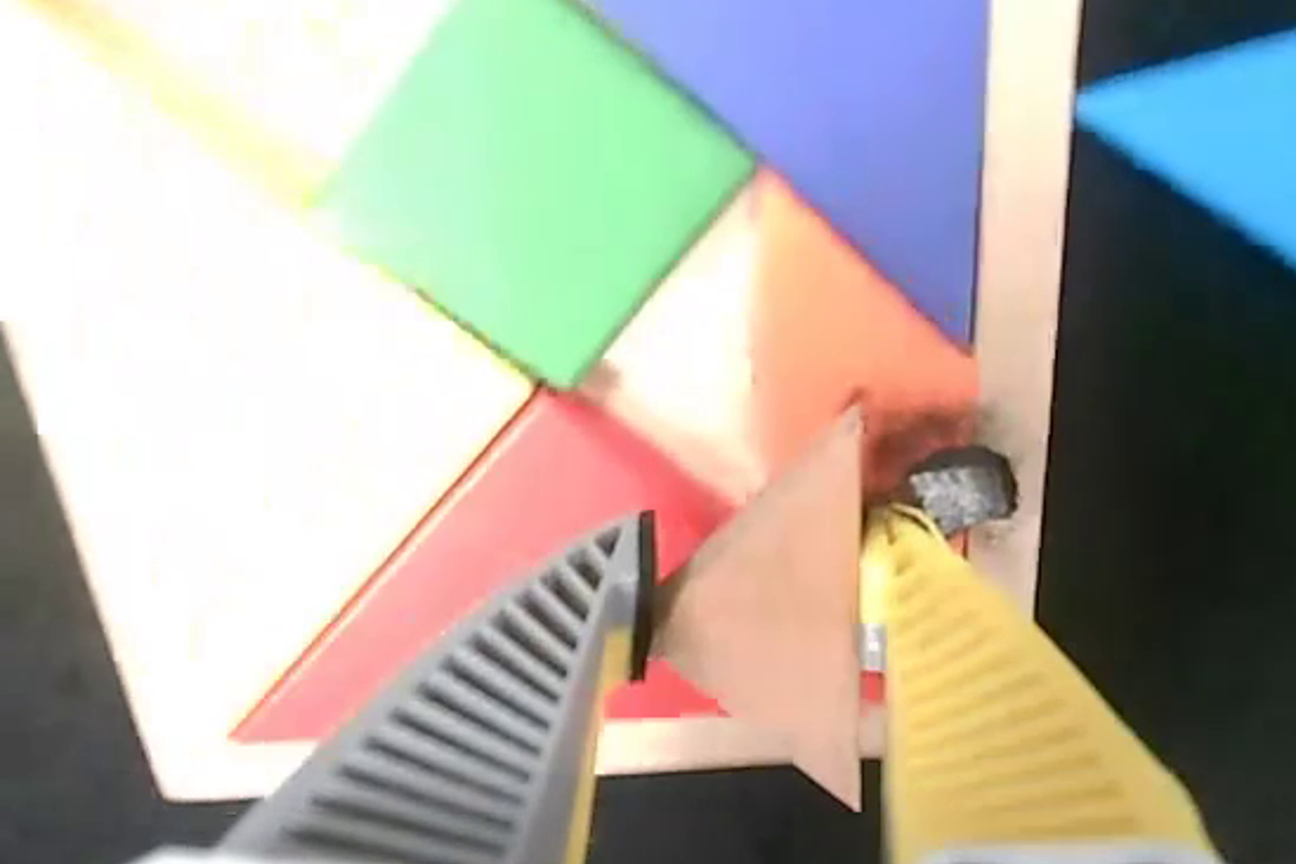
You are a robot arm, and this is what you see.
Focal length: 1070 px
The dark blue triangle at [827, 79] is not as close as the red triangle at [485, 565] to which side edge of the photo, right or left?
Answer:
left
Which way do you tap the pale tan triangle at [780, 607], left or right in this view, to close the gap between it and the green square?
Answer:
left
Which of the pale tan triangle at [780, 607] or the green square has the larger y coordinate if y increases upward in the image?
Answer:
the green square
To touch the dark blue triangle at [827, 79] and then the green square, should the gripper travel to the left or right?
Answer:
left
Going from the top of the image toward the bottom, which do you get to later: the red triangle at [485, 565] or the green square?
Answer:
the red triangle
